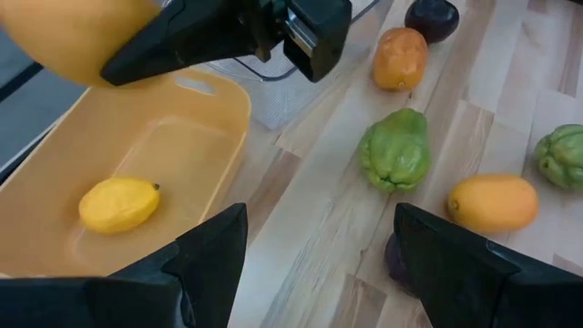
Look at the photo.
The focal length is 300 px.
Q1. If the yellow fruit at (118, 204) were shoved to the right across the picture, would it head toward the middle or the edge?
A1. The middle.

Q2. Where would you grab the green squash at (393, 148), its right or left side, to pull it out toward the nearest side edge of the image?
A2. Right.

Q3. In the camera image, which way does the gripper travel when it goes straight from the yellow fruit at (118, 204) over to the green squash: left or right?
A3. Right.

